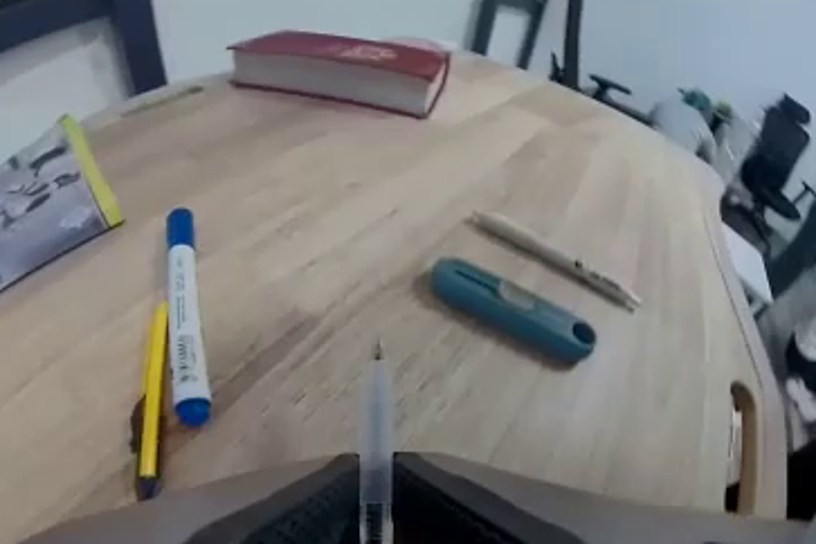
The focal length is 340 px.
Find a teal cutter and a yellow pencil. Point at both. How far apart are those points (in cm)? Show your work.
Teal cutter: at (511, 313), depth ≈ 18.6 cm
Yellow pencil: at (151, 392), depth ≈ 13.6 cm
Difference in the image plane ≈ 18.4 cm
Depth difference = 18.6 - 13.6 = 5.0 cm
Straight-line distance = sqrt(difference in the image plane^2 + depth difference^2) = sqrt(18.4^2 + 5.0^2) = 19.1 cm
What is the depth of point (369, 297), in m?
0.20
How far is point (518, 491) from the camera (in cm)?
7.6
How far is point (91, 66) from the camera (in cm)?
51.0
